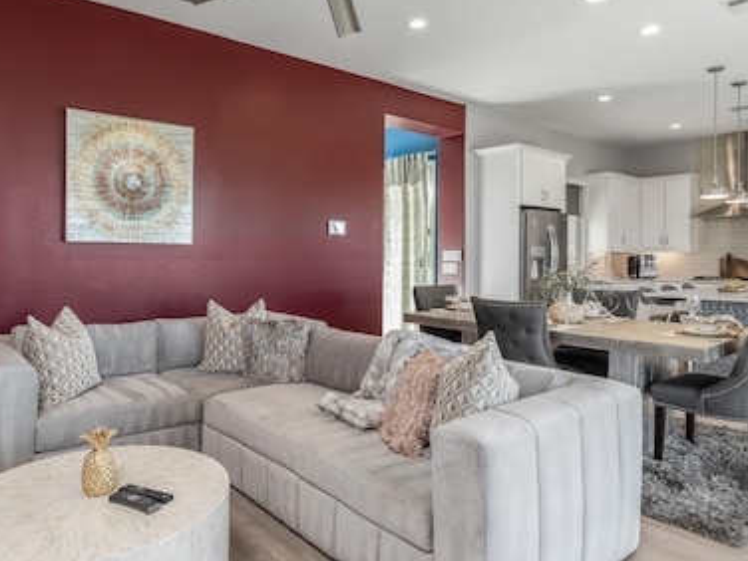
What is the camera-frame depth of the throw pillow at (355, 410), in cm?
255.6
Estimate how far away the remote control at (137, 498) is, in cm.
173.6
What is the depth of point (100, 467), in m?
1.829
